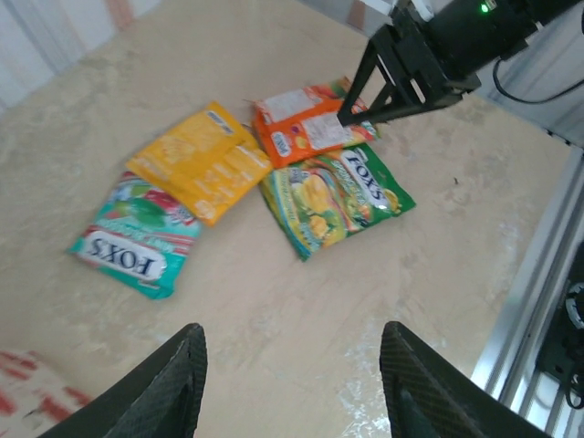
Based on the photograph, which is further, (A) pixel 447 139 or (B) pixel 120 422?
(A) pixel 447 139

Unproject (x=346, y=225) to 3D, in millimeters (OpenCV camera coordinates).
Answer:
(71, 11, 438)

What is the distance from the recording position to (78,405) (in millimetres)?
299

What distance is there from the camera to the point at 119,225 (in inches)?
16.15

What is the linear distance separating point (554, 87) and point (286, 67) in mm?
430

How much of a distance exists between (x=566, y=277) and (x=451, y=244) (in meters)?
0.15

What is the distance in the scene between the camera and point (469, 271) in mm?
449

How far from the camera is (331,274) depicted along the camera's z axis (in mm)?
436

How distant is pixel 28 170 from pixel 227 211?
0.898 ft

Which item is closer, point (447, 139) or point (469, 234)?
point (469, 234)

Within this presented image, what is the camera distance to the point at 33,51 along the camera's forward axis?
19.42 inches

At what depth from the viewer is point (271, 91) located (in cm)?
55.2

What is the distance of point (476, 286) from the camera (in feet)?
1.45

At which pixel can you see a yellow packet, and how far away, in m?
(201,165), 0.444 m

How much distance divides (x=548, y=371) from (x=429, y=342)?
13.5cm

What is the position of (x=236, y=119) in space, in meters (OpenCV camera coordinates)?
(-0.076, -0.144, 0.525)

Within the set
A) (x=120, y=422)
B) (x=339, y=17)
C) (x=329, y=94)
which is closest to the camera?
(x=120, y=422)

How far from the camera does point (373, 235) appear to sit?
1.513 feet

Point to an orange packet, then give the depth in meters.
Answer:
(306, 128), 0.483 meters
